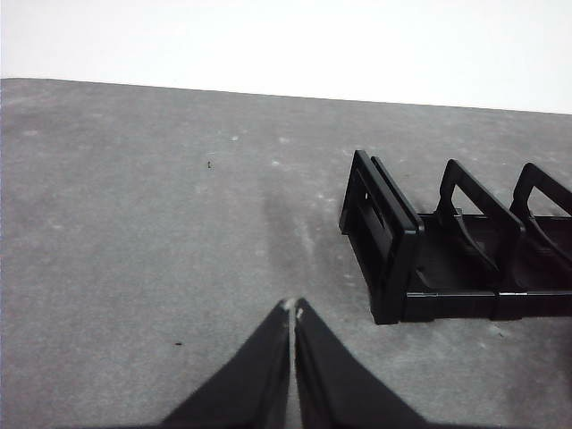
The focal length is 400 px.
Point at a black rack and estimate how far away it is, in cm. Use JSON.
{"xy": [495, 264], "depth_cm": 29.7}
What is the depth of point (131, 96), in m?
0.63
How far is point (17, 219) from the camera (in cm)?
34.1
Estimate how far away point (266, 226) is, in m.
0.37
